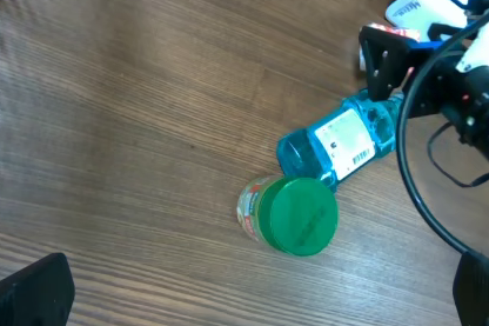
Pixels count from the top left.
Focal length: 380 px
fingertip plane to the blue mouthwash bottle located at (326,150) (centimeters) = 27
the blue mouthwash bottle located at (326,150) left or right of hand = right
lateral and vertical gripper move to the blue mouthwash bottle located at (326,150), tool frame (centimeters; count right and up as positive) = 6, -11
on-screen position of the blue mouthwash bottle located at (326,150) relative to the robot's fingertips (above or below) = above
